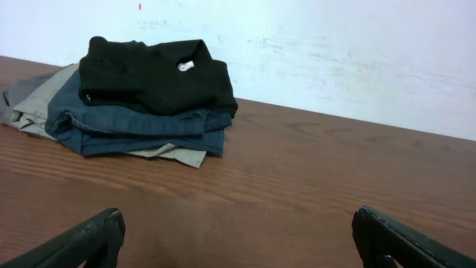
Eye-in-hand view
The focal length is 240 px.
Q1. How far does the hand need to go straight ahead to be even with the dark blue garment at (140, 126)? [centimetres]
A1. roughly 22.6 centimetres

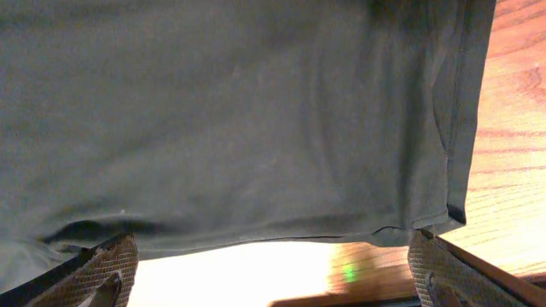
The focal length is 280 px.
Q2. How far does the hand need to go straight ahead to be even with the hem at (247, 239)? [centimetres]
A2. roughly 13.5 centimetres

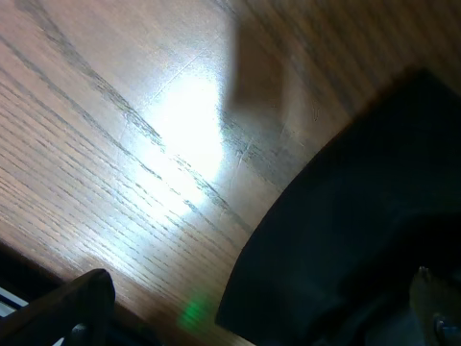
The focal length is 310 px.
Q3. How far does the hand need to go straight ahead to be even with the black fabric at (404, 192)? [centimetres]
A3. roughly 6.8 centimetres

